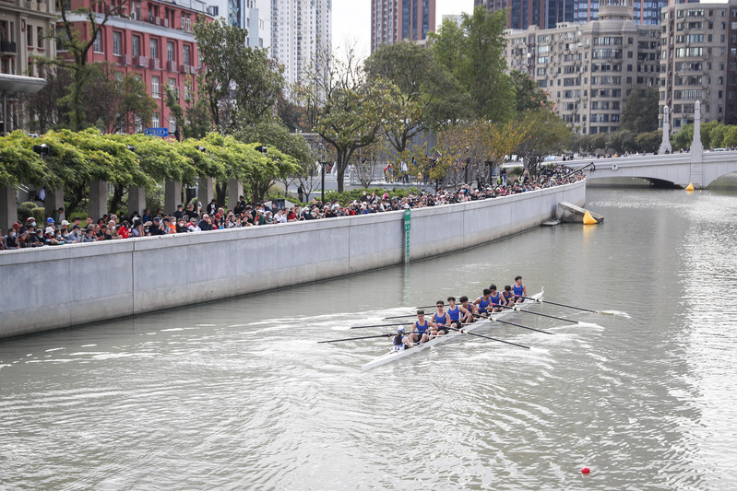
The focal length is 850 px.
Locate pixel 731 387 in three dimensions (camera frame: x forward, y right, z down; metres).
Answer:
(23.06, 9.83, 3.85)

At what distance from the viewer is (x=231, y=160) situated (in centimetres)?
4078

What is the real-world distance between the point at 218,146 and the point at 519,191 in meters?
29.3

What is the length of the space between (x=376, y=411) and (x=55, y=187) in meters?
17.8

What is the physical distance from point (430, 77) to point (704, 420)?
6045 centimetres

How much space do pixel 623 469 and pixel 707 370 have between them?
8.06 metres

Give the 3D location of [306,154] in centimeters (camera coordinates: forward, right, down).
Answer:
(5300, -385, -569)

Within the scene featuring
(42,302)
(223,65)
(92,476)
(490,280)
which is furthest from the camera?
(223,65)

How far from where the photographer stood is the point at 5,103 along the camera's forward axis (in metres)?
34.0

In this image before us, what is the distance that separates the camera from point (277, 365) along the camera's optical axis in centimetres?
2412

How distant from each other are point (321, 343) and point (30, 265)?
901cm

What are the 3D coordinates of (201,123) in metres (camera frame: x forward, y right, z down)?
(52.38, -10.28, -7.50)

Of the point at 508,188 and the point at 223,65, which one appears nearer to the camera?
the point at 223,65

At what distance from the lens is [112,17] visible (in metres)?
70.1

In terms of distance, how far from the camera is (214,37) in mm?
52406

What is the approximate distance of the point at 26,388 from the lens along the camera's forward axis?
21.9m

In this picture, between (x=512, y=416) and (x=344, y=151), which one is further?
(x=344, y=151)

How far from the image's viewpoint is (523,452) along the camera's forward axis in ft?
61.1

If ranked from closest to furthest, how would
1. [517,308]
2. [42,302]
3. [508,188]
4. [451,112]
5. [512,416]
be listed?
1. [512,416]
2. [42,302]
3. [517,308]
4. [508,188]
5. [451,112]

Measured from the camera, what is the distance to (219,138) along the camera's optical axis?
43594 mm

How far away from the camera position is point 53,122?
182 feet

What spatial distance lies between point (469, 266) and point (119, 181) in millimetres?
18220
